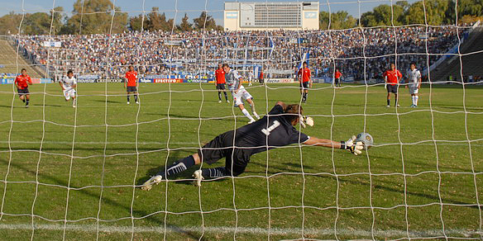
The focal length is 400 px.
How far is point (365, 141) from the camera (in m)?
6.180
